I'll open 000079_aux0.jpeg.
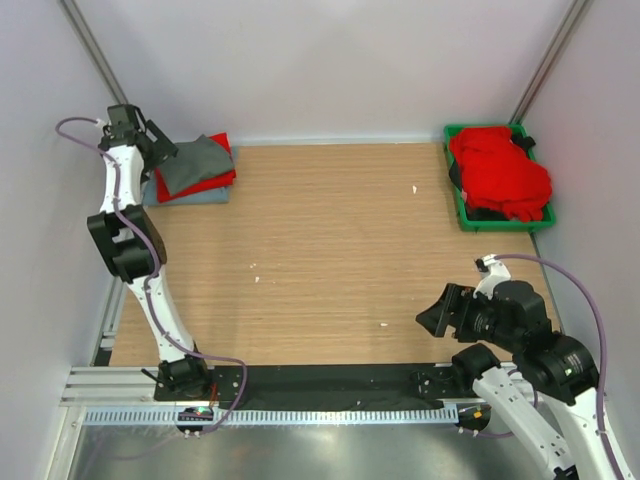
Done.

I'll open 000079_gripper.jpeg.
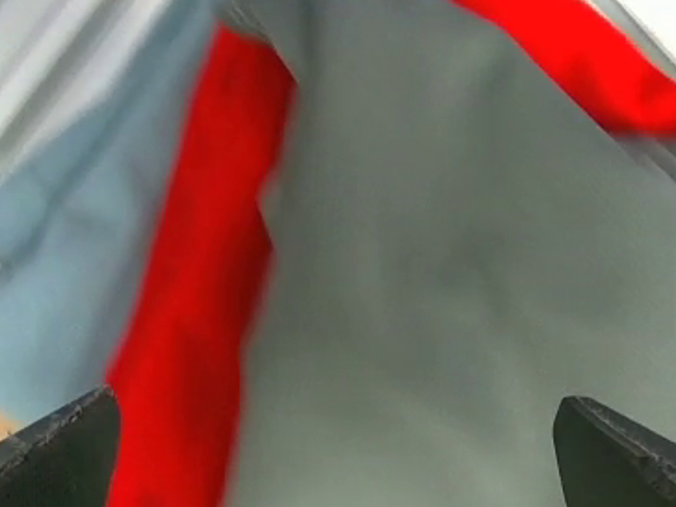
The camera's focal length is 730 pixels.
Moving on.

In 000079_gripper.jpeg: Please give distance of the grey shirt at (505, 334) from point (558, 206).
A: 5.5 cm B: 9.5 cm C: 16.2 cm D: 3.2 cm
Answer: D
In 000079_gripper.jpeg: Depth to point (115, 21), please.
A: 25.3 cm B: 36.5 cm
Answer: A
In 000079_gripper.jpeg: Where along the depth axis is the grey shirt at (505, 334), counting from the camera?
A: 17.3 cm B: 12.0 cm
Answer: A
